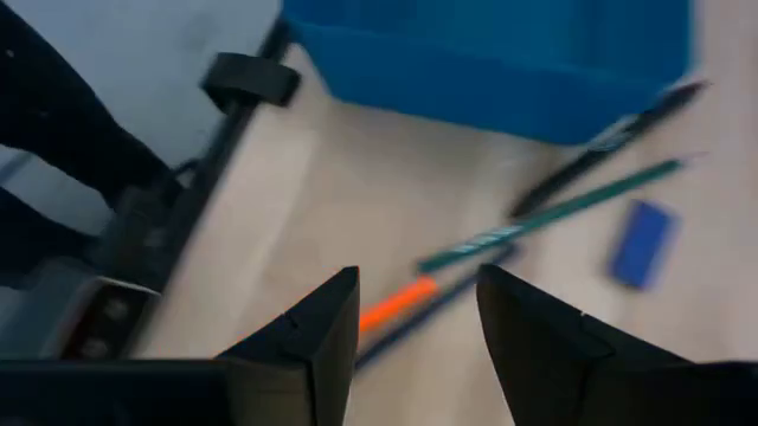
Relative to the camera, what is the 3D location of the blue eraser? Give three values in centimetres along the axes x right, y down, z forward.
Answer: 13.5, 1.4, 19.7
